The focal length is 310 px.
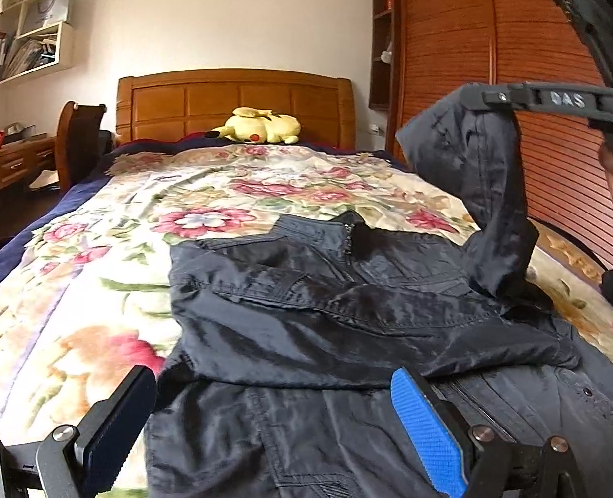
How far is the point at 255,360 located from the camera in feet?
0.782

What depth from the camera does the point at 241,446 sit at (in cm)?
17.5

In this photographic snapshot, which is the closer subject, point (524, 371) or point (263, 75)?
point (524, 371)

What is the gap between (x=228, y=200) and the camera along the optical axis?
75.0 cm

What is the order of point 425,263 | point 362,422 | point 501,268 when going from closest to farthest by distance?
1. point 362,422
2. point 501,268
3. point 425,263

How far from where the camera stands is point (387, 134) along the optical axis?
1.733 metres

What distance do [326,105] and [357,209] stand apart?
4.442 ft

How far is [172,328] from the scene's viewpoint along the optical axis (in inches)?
11.38

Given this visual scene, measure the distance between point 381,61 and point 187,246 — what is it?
6.390 feet

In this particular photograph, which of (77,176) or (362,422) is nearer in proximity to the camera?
(362,422)

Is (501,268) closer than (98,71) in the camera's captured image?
Yes

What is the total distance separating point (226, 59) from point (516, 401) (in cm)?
198.6

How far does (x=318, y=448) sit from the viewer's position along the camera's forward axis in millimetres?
181

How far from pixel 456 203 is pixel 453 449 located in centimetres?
93.9

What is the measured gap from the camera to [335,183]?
41.24 inches

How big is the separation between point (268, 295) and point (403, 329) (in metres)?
0.149

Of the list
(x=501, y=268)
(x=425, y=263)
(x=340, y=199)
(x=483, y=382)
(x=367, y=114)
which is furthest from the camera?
(x=367, y=114)

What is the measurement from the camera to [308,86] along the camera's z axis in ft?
5.754

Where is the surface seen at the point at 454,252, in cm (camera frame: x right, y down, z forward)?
(27.5, -0.1, 52.4)

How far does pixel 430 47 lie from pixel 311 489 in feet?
5.727

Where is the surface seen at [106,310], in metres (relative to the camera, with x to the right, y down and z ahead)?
(-0.234, 0.066, 0.301)

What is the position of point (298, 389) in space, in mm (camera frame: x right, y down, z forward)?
(-5, 112, 230)

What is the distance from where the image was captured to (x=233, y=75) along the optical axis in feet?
5.184
